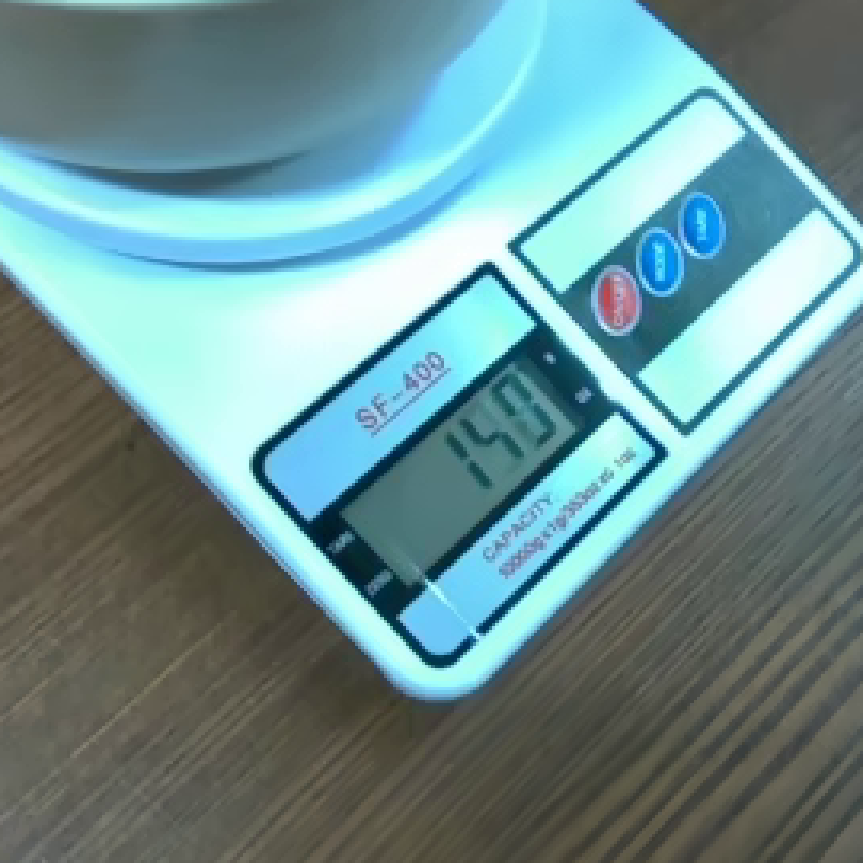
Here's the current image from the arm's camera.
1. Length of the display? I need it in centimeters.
4.9
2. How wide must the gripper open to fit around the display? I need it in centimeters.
2.0
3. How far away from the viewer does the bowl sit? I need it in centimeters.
14.7
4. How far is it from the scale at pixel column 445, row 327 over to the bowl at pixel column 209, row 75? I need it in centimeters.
7.7
